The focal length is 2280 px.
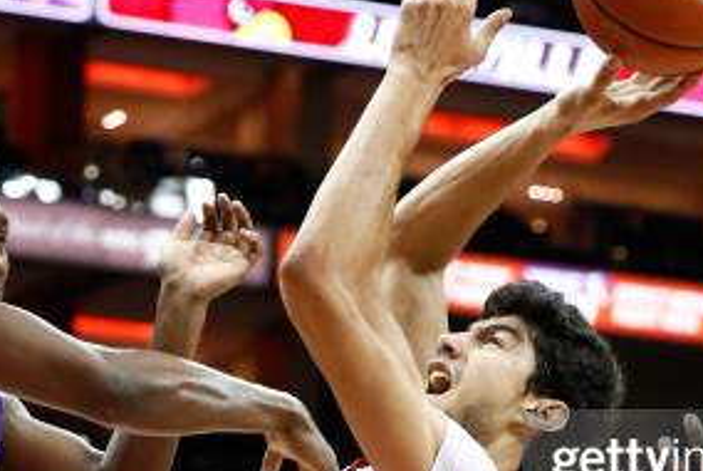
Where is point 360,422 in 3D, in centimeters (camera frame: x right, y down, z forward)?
(1, 32, 388)

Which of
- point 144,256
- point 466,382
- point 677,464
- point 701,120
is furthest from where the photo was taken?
point 701,120

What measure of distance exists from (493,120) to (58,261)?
26.9 ft

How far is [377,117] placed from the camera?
399 centimetres

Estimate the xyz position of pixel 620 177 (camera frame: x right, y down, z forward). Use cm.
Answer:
(351, -76, 2982)

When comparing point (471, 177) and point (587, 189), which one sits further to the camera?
point (587, 189)

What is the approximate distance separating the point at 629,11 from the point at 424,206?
0.61 m

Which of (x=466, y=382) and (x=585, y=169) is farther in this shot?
(x=585, y=169)

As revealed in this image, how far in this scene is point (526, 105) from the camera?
2662 centimetres

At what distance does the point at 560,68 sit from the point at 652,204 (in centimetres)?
675

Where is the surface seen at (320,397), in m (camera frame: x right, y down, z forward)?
(-0.32, 1.69, 23.70)

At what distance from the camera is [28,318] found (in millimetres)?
4280

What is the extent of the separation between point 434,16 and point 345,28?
18.6 m

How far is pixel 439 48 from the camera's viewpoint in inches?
160

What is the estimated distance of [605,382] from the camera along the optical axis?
4513 mm

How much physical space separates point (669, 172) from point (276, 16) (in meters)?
8.86

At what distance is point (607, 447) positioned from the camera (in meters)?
4.77

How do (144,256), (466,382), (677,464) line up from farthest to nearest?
1. (144,256)
2. (466,382)
3. (677,464)

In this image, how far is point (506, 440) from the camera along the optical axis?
444 cm

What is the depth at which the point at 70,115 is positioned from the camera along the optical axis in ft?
83.6

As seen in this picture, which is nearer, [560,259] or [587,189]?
[560,259]

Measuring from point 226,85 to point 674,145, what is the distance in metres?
6.02

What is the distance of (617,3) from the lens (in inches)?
192
